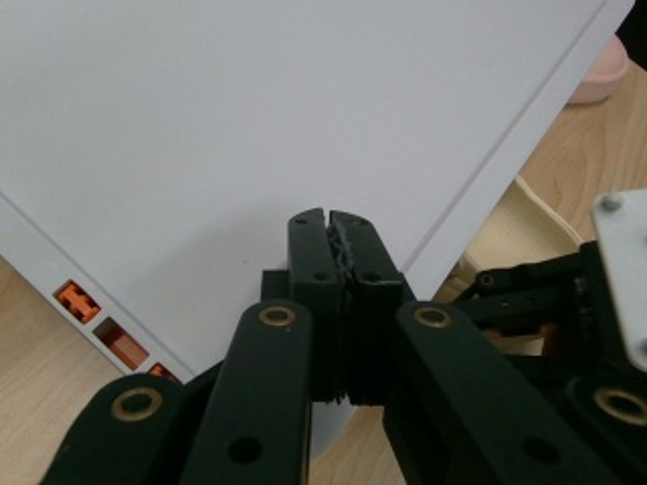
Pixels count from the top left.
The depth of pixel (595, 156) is 40.4 centimetres.
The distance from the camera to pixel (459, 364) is 6.1 centimetres.
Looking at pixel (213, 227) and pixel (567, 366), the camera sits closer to pixel (213, 227).
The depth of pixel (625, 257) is 13.5 centimetres.
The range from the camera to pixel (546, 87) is 15.6 centimetres.
